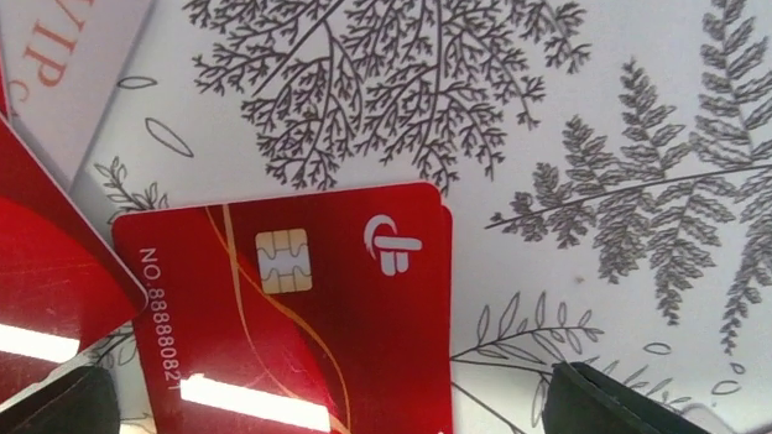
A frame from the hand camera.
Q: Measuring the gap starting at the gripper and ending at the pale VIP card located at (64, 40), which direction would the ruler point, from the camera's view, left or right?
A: left
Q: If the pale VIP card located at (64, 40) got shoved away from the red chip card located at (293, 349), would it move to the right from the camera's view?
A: no
